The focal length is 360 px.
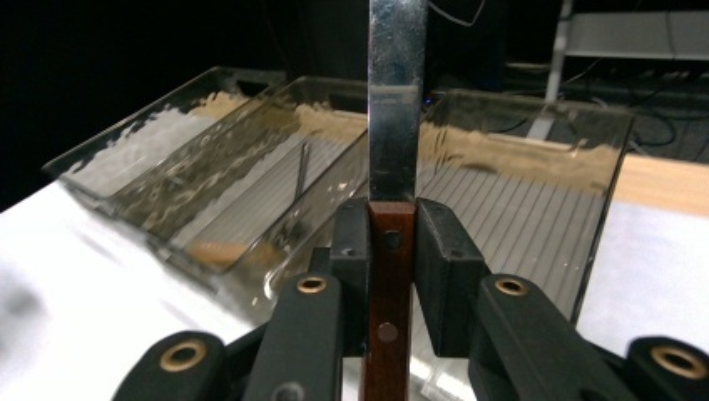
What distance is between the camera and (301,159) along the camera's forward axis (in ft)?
1.470

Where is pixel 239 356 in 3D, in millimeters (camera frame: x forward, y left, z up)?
(63, 20, -27)

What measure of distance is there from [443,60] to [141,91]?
128.1cm

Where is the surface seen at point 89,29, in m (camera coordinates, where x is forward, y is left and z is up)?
(0.862, 0.632, 0.410)

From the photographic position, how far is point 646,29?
48.49 inches

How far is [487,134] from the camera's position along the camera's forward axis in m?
0.358

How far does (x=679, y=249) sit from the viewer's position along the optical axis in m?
0.267

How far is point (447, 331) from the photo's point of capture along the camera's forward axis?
7.4cm

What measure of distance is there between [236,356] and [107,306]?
0.349m

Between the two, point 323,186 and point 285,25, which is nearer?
point 323,186

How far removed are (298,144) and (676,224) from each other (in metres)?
0.389

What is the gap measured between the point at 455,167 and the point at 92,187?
1.438 ft

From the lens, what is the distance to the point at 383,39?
8.6 centimetres

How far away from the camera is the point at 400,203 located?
3.77 inches

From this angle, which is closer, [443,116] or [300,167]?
[443,116]

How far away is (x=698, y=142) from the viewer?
1238 mm

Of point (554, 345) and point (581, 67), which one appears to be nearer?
point (554, 345)

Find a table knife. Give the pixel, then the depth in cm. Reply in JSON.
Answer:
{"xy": [395, 101], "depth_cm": 9.0}
